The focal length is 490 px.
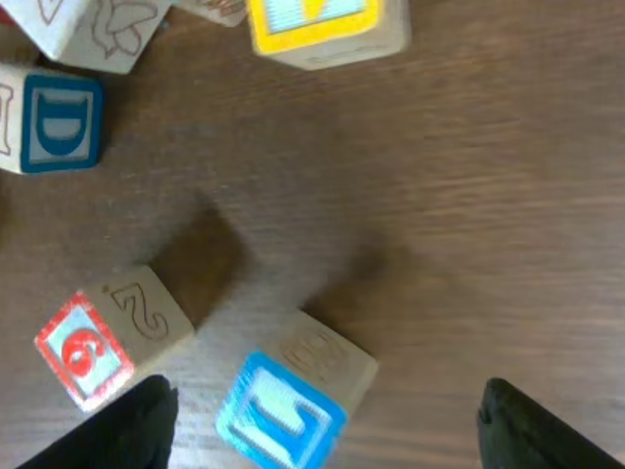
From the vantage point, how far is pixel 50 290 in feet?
0.631

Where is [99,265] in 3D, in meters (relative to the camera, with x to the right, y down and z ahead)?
(-0.078, 0.011, 0.180)

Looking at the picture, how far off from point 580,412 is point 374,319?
2.37 inches

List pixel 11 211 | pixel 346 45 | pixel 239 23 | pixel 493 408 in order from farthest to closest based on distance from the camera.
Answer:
pixel 11 211 → pixel 239 23 → pixel 346 45 → pixel 493 408

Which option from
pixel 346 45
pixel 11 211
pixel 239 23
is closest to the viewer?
pixel 346 45

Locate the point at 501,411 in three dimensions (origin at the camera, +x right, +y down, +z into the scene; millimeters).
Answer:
(33, 30, 84)

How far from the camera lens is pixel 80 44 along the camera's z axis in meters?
0.134

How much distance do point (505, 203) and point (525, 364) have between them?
45mm

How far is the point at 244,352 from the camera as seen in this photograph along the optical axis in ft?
0.540

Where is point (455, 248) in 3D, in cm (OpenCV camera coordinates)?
(3.9, 0.4, 13.3)

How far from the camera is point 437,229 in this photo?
0.134 meters

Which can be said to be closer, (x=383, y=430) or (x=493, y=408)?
(x=493, y=408)

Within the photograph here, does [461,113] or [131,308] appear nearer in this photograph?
[461,113]

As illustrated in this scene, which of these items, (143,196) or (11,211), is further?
(11,211)

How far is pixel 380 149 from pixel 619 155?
59 millimetres

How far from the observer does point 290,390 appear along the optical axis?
123 mm

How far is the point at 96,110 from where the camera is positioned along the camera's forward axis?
0.162 m

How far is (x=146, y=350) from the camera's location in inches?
5.83

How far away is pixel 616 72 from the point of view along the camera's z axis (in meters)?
0.112

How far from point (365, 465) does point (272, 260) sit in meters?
0.071

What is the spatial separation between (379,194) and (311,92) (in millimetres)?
35

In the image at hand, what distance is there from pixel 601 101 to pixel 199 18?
0.115 metres

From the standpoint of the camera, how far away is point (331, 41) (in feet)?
0.346
